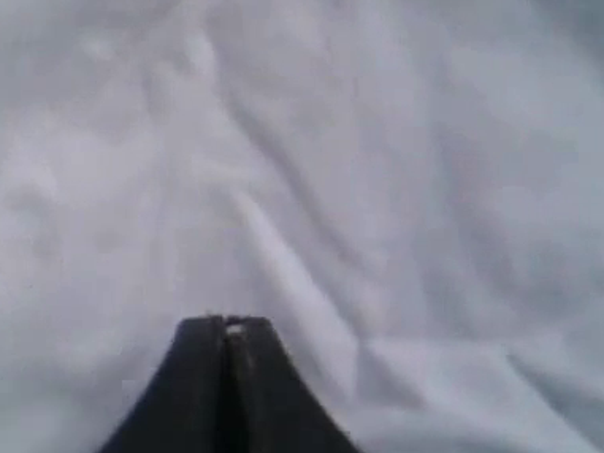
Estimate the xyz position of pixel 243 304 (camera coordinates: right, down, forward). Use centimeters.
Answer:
(-1.1, 1.4, 14.5)

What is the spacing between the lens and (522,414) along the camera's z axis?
0.14 m

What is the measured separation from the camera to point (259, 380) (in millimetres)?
96

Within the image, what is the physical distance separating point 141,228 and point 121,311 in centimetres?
1.6

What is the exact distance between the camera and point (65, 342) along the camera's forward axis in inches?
5.87

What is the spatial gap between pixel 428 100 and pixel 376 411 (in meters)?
0.06

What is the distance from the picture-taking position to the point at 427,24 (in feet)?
0.45

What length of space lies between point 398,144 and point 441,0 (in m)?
0.03

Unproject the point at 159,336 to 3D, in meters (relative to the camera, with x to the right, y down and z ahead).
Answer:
(-0.027, 0.021, 0.148)

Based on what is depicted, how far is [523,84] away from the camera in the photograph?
0.14m

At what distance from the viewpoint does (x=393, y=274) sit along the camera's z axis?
14.2 cm

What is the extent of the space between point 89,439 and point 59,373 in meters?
0.01

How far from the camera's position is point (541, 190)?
0.14m

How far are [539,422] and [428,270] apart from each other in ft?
0.10

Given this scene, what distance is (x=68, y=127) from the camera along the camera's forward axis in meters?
0.14

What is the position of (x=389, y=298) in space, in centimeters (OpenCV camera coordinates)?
(1.5, 1.3, 14.2)

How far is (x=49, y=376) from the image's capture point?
0.15 meters
